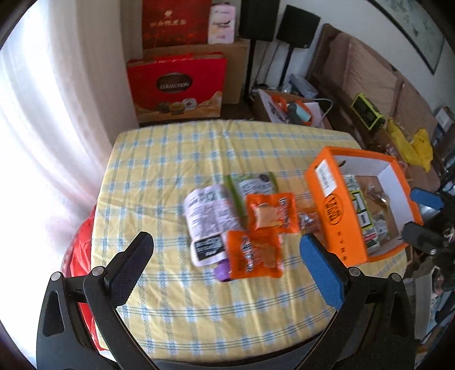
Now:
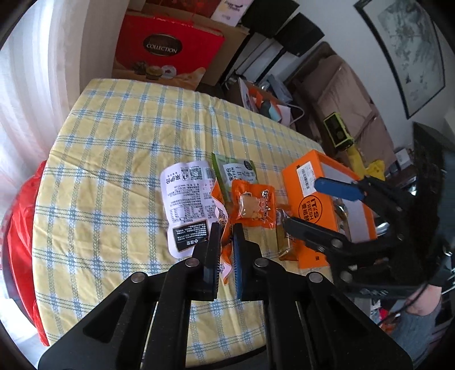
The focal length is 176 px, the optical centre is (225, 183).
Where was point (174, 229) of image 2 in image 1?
[194, 243]
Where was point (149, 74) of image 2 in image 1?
[174, 111]
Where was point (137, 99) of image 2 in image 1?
[159, 143]
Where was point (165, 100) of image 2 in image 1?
[183, 137]
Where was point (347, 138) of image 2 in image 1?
[378, 117]
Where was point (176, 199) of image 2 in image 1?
[194, 219]
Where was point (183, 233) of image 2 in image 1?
[201, 245]
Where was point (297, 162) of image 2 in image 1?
[315, 163]
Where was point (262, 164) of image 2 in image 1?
[282, 172]
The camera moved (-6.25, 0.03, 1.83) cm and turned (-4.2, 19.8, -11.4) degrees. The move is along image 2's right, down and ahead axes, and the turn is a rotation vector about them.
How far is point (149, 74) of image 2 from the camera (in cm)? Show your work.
Match in image 1: (174, 111)
Lens distortion: too large to triangulate
Depth by eye ≈ 44.4 cm
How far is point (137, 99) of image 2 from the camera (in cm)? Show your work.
Match in image 1: (159, 143)
Lens distortion: too large to triangulate
Depth by eye ≈ 21.9 cm
